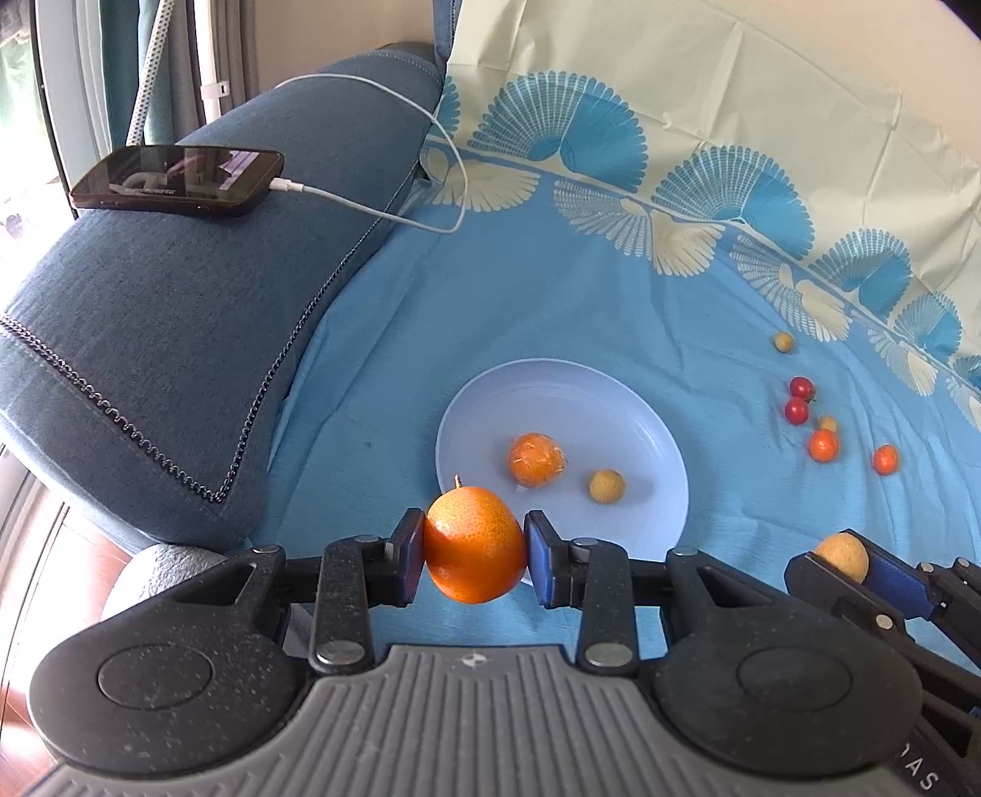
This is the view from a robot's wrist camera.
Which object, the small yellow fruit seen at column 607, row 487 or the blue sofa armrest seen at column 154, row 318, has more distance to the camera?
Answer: small yellow fruit
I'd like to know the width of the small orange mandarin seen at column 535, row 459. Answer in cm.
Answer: 3.9
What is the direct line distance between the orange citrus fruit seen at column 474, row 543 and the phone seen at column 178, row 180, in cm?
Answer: 29.4
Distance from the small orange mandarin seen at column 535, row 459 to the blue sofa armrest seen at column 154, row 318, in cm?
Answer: 25.7
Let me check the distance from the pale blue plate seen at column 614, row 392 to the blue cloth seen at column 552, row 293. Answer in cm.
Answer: 14.5
